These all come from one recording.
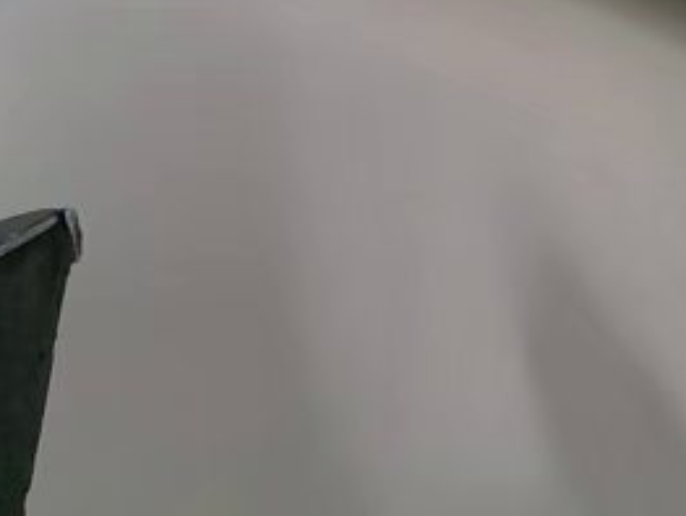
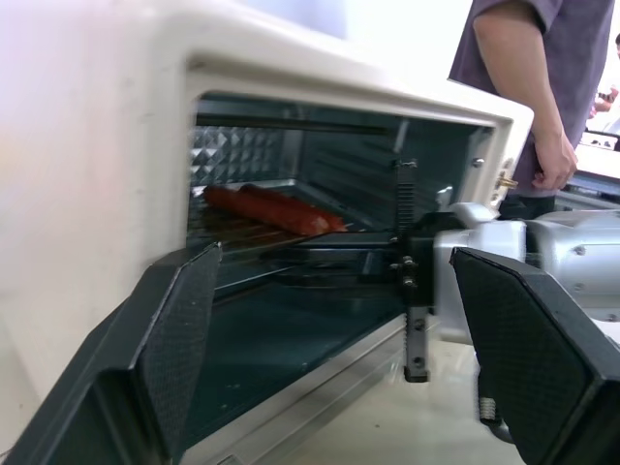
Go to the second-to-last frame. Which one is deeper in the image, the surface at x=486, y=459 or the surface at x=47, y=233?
The surface at x=486, y=459.
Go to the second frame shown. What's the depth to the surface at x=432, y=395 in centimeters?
26.4 cm.
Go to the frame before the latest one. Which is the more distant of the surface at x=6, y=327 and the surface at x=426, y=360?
The surface at x=426, y=360.
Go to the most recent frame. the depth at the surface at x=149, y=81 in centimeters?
9.1 cm.
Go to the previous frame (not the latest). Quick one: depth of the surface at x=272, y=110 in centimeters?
21.0 cm.
